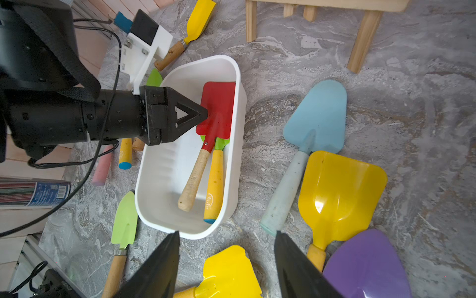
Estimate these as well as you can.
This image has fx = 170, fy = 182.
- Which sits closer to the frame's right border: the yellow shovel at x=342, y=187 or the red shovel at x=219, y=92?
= the yellow shovel
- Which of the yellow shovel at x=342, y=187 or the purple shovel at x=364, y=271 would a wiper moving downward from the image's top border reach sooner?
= the yellow shovel
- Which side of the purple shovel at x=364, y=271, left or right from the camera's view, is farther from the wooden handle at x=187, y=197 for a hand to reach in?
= right
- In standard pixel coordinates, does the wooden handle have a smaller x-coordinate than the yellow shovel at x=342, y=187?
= yes
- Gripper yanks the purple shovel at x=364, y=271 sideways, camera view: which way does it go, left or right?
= left
